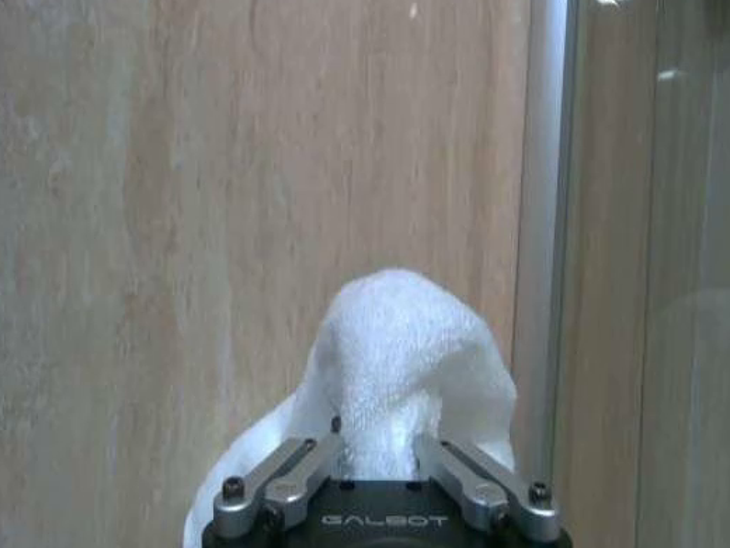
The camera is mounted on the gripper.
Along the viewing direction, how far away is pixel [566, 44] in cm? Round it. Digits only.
54
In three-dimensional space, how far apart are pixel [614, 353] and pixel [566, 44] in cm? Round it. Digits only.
27
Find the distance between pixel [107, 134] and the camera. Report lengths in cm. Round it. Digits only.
25
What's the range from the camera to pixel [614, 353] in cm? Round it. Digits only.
51
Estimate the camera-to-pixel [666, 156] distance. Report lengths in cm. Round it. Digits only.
48
